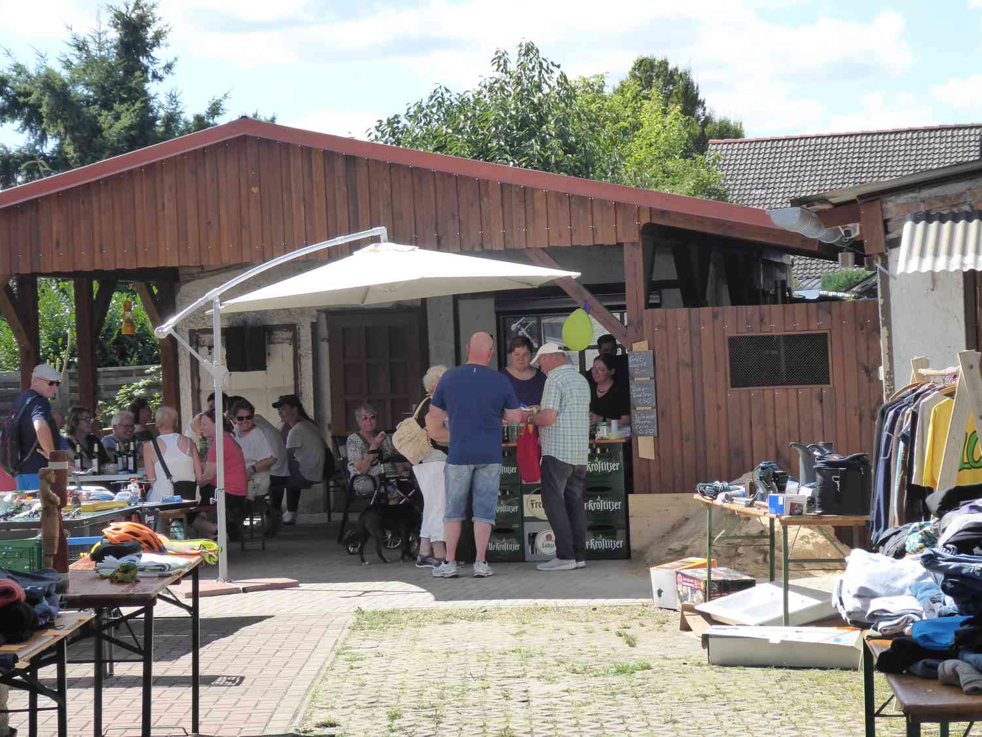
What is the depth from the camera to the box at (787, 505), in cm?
1450.0
